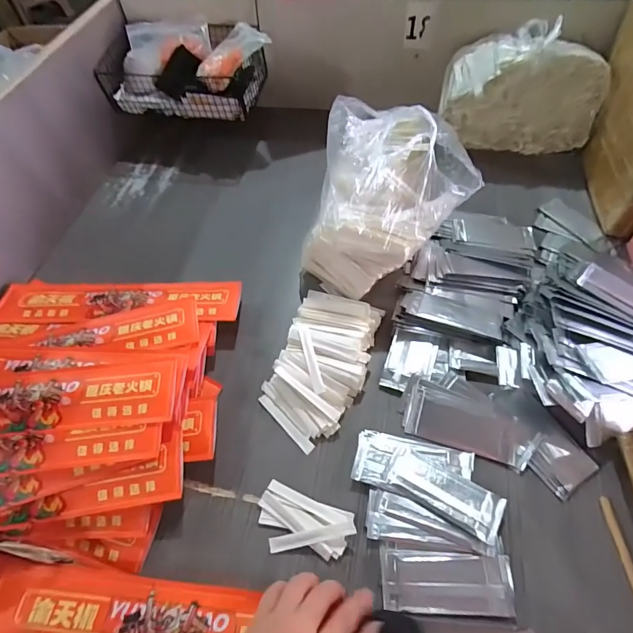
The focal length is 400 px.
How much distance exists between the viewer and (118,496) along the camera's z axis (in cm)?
41.4

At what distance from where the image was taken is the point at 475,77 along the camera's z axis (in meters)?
0.647

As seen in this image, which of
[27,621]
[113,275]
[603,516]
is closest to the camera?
[27,621]

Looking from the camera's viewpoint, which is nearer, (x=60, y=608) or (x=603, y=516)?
(x=60, y=608)

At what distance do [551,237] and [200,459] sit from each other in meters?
0.594

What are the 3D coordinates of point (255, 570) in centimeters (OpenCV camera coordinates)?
(-6.2, 25.8, 40.2)

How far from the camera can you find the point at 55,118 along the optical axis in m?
0.625

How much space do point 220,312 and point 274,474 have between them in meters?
0.217

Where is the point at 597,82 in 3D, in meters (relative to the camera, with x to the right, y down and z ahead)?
(0.441, -0.367, 0.620)

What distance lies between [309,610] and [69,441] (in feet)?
0.975

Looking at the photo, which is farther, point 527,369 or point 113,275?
point 113,275

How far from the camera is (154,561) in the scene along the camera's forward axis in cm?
41.0

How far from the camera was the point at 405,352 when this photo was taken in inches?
20.11

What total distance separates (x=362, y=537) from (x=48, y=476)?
33.9cm

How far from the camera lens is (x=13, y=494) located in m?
0.418

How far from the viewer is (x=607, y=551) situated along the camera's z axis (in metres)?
0.394

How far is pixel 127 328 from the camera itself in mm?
502

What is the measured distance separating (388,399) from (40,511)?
0.398m

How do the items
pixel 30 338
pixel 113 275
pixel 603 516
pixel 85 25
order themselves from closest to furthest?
pixel 603 516, pixel 30 338, pixel 113 275, pixel 85 25

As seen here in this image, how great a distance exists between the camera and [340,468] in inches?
17.77

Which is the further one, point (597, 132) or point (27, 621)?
point (597, 132)

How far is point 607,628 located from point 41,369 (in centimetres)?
64.0

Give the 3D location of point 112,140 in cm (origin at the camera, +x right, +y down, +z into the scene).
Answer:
(-38.9, -33.6, 75.6)
